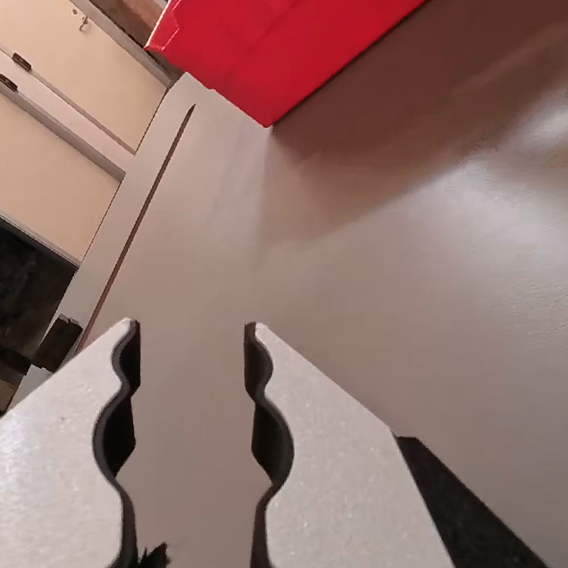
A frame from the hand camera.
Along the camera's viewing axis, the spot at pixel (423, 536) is 75 millimetres out.
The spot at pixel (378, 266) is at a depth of 241 millimetres.
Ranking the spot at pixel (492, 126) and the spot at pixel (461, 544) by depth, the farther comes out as the spot at pixel (492, 126).
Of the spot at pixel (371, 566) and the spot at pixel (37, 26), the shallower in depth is the spot at pixel (371, 566).
